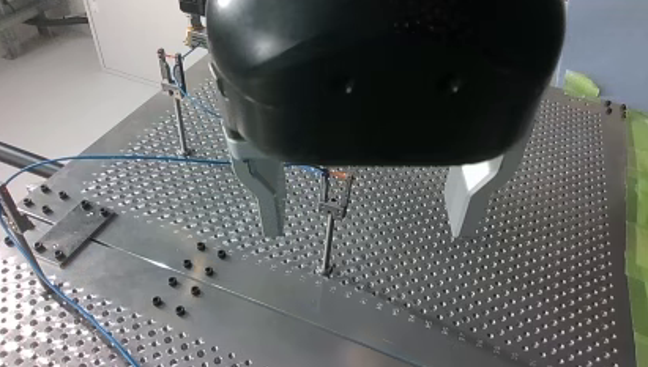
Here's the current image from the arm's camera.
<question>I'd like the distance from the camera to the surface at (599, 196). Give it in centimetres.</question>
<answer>75.7 centimetres.</answer>
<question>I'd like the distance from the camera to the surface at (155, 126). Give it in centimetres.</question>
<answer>79.3 centimetres.</answer>
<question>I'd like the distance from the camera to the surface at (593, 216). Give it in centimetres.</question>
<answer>72.1 centimetres.</answer>
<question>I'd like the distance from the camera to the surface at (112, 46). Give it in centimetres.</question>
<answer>206.5 centimetres.</answer>
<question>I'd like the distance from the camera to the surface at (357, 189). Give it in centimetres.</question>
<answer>72.2 centimetres.</answer>
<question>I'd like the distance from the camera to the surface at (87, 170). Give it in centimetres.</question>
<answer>70.1 centimetres.</answer>
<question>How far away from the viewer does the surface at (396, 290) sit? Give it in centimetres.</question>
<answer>59.1 centimetres.</answer>
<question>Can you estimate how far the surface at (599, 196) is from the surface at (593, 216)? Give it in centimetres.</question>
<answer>5.6 centimetres.</answer>
